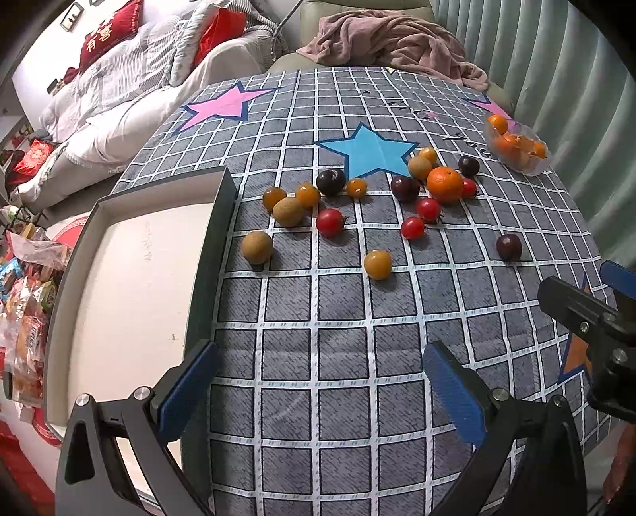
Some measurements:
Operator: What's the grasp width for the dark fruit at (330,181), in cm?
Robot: Approx. 2.8 cm.
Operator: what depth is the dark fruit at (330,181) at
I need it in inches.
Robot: Approx. 8.4 in.
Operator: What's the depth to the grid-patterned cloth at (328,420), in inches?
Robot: Approx. 5.5 in.
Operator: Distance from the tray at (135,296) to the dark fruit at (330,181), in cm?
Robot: Approx. 21.4 cm.
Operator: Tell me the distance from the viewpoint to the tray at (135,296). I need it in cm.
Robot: Approx. 18.3 cm.
